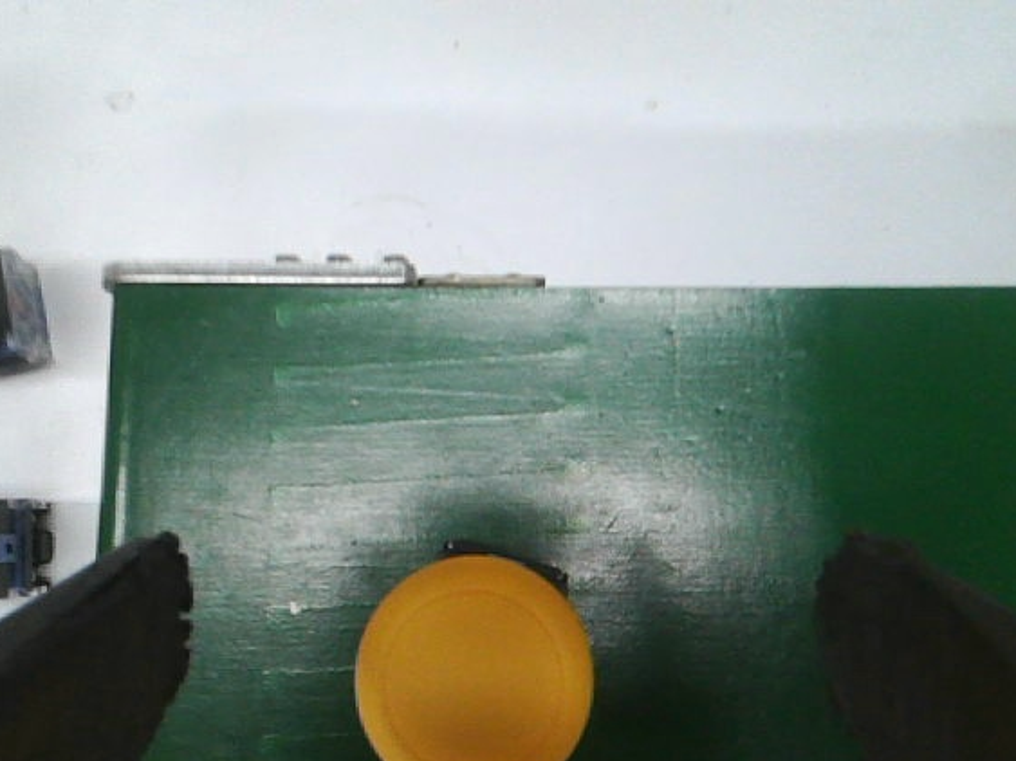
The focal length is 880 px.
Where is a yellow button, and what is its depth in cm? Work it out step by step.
Position in the image: (473, 671)
Opposite edges: (356, 678), (592, 678)
Apparent size = 592 - 356 = 236 px
True size ≈ 3.9 cm
Distance = focal length × true size / apparent size = 880 × 3.9 / 236 = 14.5 cm
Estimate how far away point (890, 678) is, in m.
0.10
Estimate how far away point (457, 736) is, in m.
0.14
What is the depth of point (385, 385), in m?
0.22
